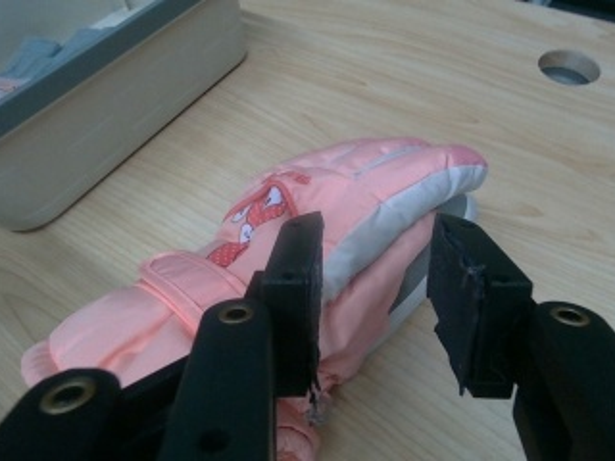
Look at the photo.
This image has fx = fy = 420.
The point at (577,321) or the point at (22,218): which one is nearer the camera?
the point at (577,321)
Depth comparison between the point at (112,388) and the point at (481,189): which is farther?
Looks like the point at (481,189).
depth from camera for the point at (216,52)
The point at (216,52) sits about 34.8 cm away.
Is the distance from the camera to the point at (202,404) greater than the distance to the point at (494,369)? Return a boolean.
False
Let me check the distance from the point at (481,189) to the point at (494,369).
About 22.5 cm.
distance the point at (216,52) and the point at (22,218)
It comes to 18.8 cm.
